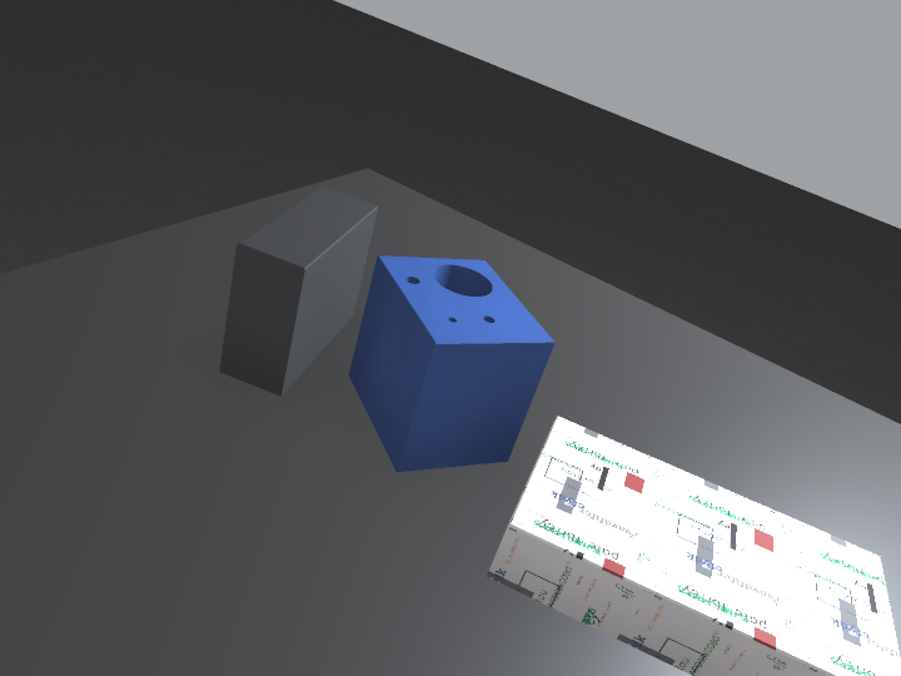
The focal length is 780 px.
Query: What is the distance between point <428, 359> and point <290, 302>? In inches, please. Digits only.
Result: 3
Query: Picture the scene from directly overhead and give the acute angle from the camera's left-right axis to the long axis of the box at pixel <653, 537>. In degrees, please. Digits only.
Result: 20
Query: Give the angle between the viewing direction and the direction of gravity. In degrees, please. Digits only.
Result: 60
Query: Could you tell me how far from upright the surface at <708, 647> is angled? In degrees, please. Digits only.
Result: 0
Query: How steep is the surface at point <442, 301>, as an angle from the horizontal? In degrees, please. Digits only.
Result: 0
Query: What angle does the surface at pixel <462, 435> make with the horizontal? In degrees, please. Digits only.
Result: 90
